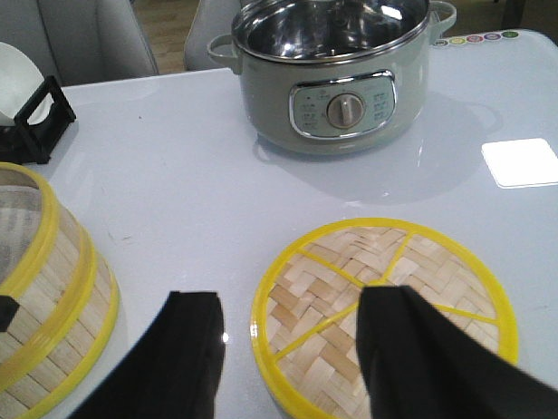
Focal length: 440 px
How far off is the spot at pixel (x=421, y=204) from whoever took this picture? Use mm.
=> It's about 495mm away.
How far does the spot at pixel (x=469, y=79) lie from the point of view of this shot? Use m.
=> Estimated at 0.66m.
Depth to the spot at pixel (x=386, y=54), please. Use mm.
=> It's 469mm away.
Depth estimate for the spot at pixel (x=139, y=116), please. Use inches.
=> The depth is 28in.
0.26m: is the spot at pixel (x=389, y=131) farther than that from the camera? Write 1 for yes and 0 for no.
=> 1
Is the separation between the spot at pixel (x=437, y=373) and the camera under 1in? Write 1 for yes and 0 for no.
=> 0
